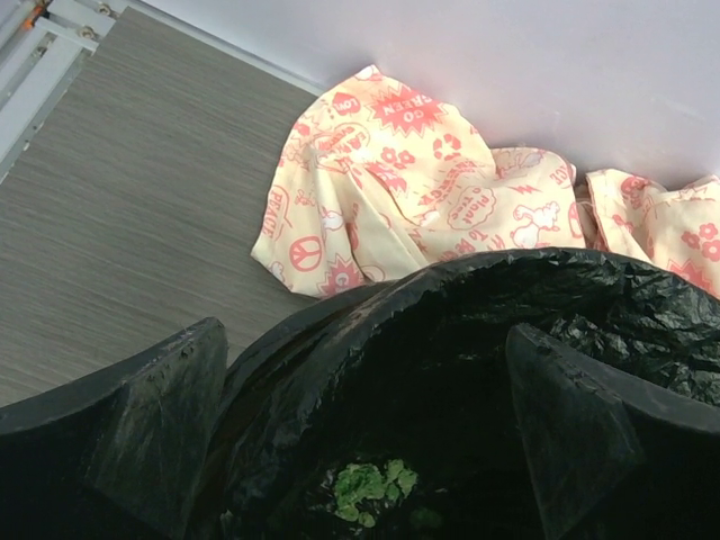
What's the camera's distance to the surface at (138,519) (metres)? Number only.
0.094

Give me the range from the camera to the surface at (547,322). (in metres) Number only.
0.160

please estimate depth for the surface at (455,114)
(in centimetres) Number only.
44.2

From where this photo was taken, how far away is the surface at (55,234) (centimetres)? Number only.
35.0

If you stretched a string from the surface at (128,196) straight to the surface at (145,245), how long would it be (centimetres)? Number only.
4.2

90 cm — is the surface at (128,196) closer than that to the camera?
Yes

